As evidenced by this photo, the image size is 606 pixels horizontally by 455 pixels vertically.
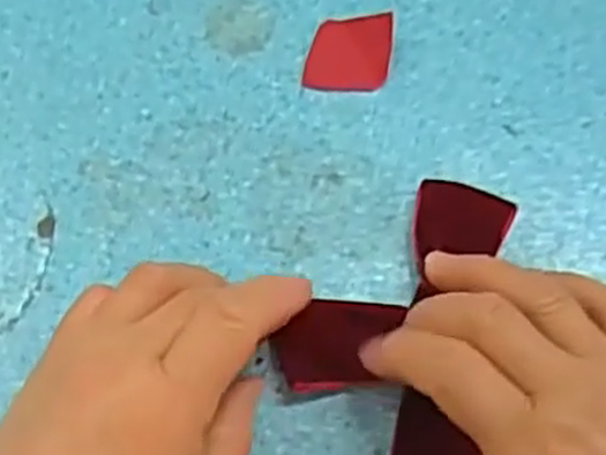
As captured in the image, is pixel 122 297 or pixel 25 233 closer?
pixel 122 297

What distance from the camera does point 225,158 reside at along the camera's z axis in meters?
0.369

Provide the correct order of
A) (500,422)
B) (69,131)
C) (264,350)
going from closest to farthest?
(500,422)
(264,350)
(69,131)

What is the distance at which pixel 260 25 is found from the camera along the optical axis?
39.4 cm

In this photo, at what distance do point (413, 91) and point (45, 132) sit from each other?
0.497ft

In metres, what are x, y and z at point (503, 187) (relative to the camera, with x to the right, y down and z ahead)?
(0.079, -0.016, 0.369)

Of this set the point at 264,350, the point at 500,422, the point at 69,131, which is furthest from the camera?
the point at 69,131

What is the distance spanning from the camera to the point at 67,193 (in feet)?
1.181

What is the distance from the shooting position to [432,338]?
11.65 inches

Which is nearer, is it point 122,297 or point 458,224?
point 122,297

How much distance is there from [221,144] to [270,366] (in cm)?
9.4

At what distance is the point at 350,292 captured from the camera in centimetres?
34.8

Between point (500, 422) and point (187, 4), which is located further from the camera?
point (187, 4)

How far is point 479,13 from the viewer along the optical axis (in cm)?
40.3

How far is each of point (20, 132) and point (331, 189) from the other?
0.421ft

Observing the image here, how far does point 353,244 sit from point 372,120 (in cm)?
5.6

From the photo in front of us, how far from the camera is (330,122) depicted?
14.89 inches

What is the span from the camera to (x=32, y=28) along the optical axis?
1.280 feet

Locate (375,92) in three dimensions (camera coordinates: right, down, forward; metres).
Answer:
(0.030, -0.055, 0.383)

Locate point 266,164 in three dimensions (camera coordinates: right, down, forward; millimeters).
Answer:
(-15, -25, 369)

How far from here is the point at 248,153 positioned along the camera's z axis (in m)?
0.370

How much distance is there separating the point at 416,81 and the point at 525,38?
0.053 m

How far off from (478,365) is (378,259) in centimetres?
7.8
